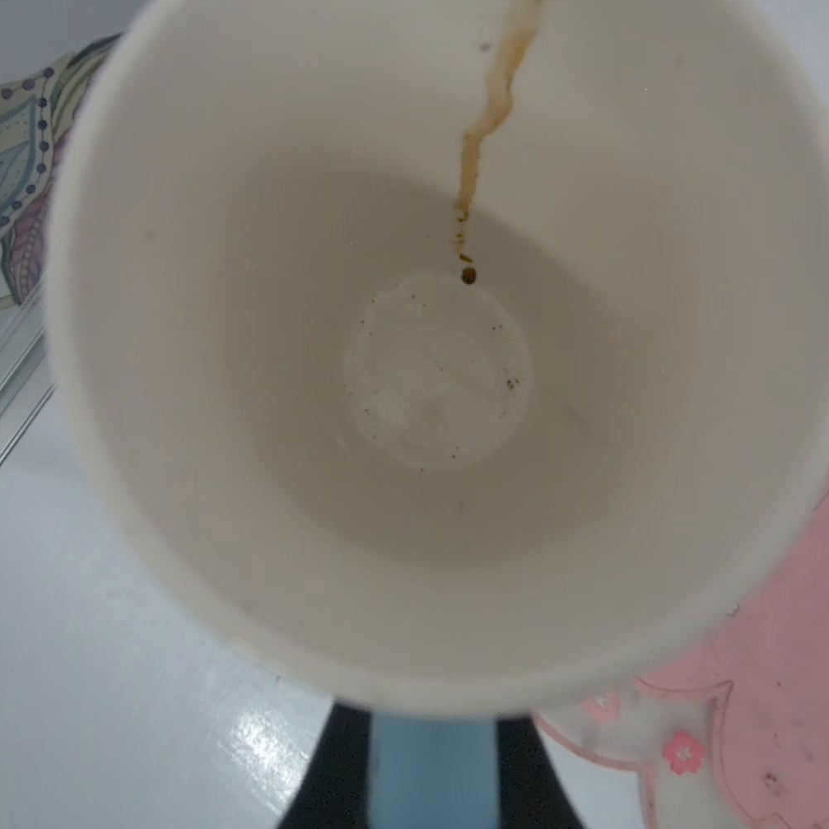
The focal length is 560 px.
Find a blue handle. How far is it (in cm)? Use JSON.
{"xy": [433, 790], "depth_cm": 6.1}
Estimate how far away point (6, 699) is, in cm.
16.5
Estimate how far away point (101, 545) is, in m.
0.17
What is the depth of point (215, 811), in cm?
15.6
